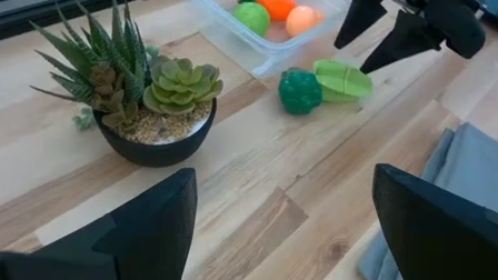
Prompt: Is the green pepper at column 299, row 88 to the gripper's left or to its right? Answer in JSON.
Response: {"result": "right"}

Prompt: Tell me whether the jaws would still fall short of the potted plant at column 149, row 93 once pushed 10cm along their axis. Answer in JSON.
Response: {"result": true}

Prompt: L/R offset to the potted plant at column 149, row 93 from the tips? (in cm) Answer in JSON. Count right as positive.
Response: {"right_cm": -9.1}

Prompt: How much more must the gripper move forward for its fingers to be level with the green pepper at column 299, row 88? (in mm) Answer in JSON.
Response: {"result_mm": 273}

